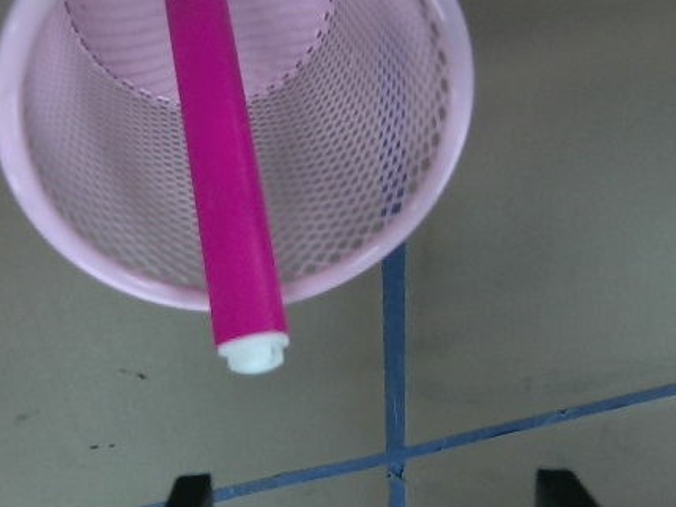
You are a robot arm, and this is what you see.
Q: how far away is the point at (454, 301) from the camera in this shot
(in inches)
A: roughly 12.7 inches
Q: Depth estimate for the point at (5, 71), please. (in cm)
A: roughly 12.1 centimetres
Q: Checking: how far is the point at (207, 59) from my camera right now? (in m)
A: roughly 0.164 metres
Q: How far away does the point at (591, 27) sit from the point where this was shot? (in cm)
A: roughly 25.6 centimetres
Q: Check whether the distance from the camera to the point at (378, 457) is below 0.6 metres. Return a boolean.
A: true
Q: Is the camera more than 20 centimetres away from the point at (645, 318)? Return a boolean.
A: true
